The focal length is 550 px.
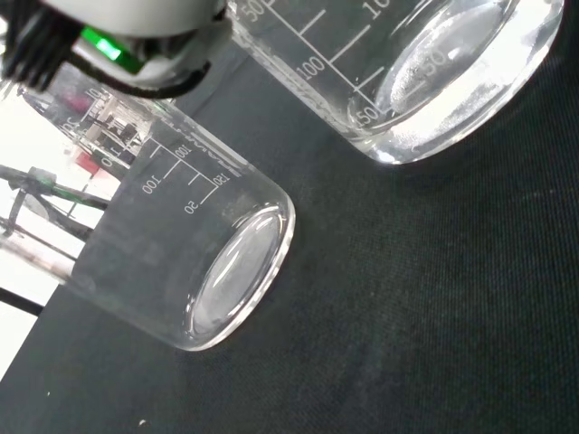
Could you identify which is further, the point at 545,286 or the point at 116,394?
the point at 116,394

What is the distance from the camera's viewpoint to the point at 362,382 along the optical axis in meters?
0.108

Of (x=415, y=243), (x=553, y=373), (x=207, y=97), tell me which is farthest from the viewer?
(x=207, y=97)

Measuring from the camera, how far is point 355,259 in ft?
0.442

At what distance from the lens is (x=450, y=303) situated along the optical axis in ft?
0.331

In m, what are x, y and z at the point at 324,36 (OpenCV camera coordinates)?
(0.007, -0.039, 0.118)

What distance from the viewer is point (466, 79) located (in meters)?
0.116

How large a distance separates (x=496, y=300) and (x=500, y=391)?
0.016 metres

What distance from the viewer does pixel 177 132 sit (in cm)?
16.8

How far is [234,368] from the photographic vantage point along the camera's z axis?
0.498 feet

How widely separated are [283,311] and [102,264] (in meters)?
0.060

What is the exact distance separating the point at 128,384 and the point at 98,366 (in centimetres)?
5.5

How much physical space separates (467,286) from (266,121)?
0.629ft

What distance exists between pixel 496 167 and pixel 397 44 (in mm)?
34

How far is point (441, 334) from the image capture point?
0.098 metres

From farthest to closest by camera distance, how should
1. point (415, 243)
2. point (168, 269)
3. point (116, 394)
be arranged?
point (116, 394) → point (168, 269) → point (415, 243)

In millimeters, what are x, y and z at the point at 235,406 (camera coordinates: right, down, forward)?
(-14, 47, 140)

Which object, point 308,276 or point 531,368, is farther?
point 308,276

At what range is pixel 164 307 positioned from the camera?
0.590ft

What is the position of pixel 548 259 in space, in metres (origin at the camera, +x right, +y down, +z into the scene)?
(0.041, 0.007, 0.090)

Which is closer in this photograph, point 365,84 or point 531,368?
point 531,368

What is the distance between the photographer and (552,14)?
11.7 cm

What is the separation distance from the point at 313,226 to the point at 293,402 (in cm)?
5.8
